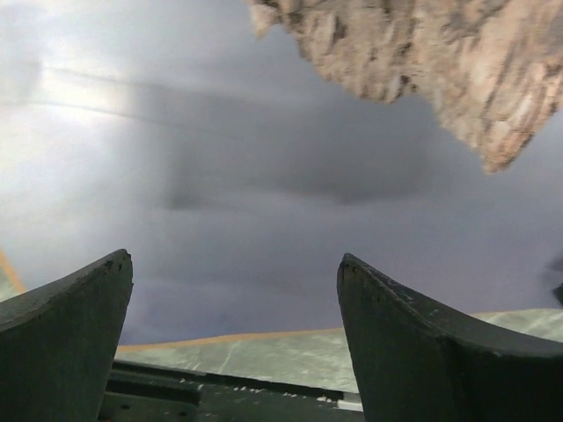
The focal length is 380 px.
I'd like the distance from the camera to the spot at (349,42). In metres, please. approximately 0.140 metres
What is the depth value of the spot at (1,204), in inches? approximately 6.4 inches
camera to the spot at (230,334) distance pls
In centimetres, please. approximately 22.8 centimetres
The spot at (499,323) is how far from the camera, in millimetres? approximately 251 millimetres
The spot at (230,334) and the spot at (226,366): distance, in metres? approximately 0.039 metres
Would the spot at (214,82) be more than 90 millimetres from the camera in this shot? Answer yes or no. yes
